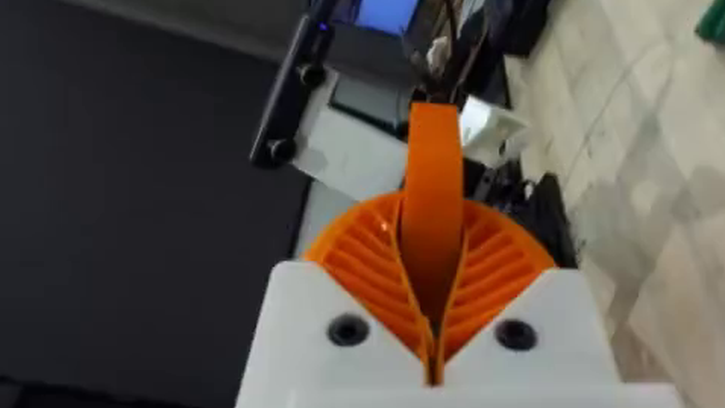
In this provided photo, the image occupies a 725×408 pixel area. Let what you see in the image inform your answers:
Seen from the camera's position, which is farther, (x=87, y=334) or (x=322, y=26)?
(x=87, y=334)

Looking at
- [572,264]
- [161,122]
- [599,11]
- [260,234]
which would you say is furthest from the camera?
[161,122]

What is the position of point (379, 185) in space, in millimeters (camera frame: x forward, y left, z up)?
(420, -14, 14)

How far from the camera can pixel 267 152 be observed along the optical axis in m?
0.446

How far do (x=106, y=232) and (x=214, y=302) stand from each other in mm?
611

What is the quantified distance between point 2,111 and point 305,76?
3116 mm

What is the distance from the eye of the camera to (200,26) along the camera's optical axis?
11.677ft

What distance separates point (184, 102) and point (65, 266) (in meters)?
1.131

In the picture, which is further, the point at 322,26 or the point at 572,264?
the point at 572,264

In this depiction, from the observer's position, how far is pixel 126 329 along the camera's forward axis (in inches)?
96.70

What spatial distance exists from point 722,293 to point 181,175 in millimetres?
2899

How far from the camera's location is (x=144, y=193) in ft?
9.406

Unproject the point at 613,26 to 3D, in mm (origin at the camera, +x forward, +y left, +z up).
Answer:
(564, -269, 190)

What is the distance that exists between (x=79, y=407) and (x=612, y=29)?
6.077ft

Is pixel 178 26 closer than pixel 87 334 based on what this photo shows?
No

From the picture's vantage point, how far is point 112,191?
9.304 ft

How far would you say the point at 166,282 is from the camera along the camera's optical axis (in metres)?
2.613

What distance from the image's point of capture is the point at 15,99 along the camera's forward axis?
3.019 m

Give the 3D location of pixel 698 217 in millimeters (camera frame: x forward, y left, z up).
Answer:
(374, -238, -10)

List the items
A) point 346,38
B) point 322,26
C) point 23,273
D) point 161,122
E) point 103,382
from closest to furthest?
point 322,26 → point 103,382 → point 23,273 → point 161,122 → point 346,38

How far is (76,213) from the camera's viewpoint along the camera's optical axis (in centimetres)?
273.0

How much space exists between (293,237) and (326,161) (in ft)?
8.188

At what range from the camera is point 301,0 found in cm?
328.0
